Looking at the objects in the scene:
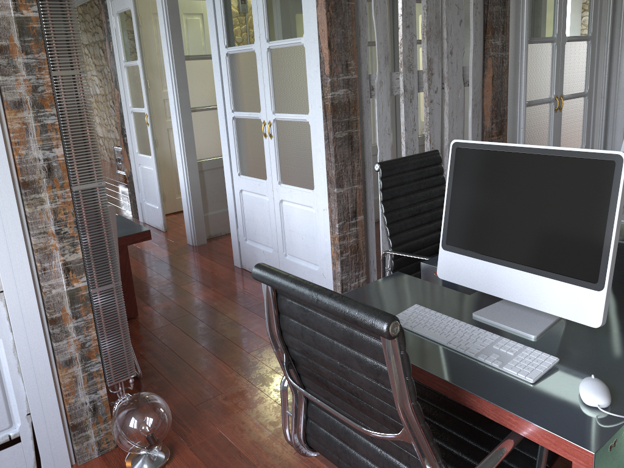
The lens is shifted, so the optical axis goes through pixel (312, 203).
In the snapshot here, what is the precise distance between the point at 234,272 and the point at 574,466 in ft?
10.6

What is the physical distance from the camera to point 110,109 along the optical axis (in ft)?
30.7

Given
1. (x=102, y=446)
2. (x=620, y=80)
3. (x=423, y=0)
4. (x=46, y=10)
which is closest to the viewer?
(x=46, y=10)

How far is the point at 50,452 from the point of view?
204cm

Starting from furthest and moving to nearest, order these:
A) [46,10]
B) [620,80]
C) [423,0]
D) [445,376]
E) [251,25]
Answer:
[620,80]
[251,25]
[423,0]
[46,10]
[445,376]

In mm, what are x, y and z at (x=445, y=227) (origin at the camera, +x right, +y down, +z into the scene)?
(396, 71, 1605)

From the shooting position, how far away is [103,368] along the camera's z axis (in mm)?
2120

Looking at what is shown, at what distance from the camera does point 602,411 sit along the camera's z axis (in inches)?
42.1

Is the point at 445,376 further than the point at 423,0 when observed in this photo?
No

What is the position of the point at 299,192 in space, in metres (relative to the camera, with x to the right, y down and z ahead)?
(-0.08, -0.07, 3.32)

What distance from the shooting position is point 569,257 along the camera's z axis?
1319 mm

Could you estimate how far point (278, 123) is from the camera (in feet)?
11.1

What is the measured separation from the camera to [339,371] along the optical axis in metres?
1.15

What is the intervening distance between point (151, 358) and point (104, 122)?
785cm

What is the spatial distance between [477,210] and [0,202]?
1540mm

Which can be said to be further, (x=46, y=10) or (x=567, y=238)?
(x=46, y=10)

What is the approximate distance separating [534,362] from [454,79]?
2.16 metres

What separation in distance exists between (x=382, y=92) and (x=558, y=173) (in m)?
1.54

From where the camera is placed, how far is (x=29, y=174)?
184 cm

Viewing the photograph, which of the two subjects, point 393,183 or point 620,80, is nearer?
point 393,183

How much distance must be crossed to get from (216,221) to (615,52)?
357cm

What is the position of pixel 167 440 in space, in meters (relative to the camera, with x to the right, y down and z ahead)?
(-0.60, 0.98, 2.23)

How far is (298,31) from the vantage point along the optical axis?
9.98 feet
